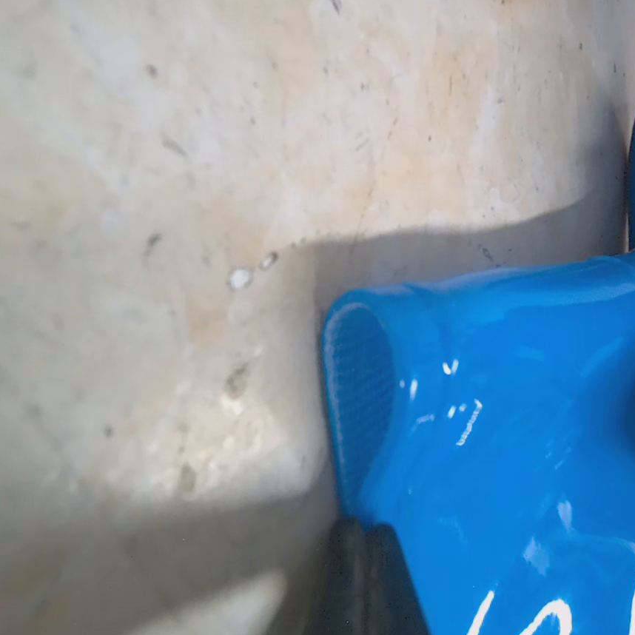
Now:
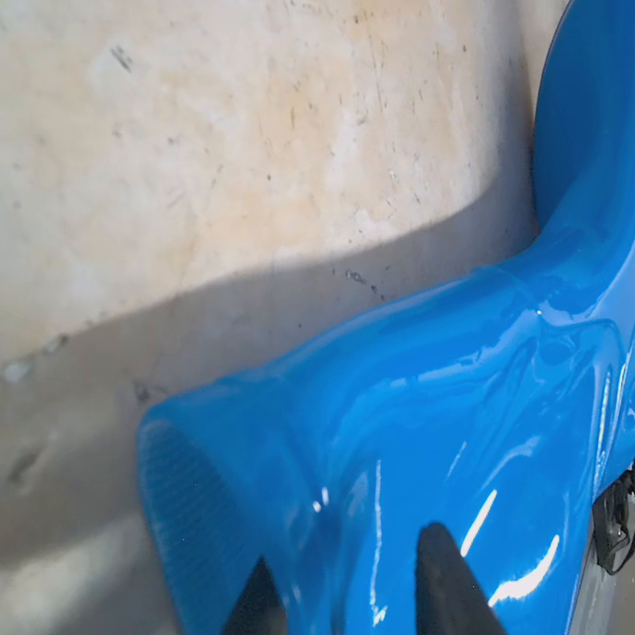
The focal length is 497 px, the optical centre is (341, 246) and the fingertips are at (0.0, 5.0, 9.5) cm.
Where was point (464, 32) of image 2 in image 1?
[581, 31]
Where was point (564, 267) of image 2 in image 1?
out of view
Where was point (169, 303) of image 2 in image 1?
[350, 243]
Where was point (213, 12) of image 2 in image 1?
out of view
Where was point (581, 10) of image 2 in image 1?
out of view
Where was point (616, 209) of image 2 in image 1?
out of view
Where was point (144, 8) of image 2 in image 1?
out of view
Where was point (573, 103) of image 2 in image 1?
out of view
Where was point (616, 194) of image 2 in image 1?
out of view
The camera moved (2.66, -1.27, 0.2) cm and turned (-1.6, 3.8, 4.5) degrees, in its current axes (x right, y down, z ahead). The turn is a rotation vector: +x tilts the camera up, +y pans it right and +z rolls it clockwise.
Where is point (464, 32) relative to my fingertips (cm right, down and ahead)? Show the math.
In image 1: (581, 31)
Lens distortion: small
Without the rotation = (581, 31) rotated by (1.6, -3.8, -4.5) degrees = (527, 4)
Shift in x = 527 − 464 = 63 px
Pixels from centre = 527 − 341 = 186 px
Depth = (focal length × move right − pixels from centre × move ahead) ÷ shift = (497 × 2.66 − 186 × 0.2) ÷ 63 = (1322.02 − 37.2) ÷ 63 = 1284.82 ÷ 63 = 20.4 cm
Right of the camera ≈ 5.0 cm
Down from the camera ≈ -8.2 cm
Offset = (right, down, depth) − fingertips = (5.0, -8.2, 20.4) − (0.0, 5.0, 9.5) = (5.0, -13.2, 10.9) cm
If I closed now, would that point be between the fingertips? no
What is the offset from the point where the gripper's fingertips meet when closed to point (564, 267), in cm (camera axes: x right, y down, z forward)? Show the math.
In image 1: out of view, so can't triangulate
Depth by eye ≈ 17.5 cm
Right of the camera = (x − centre x) × depth ÷ focal length = (564 − 341) × 17.5 ÷ 497 = 7.9 cm
Down from the camera = (y − centre y) × depth ÷ focal length = (267 − 246) × 17.5 ÷ 497 = 0.7 cm
Offset = (right, down, depth) − fingertips = (7.9, 0.7, 17.5) − (0.0, 5.0, 9.5) = (7.9, -4.3, 8.0) cm
If I closed now, would that point be between the fingertips? no
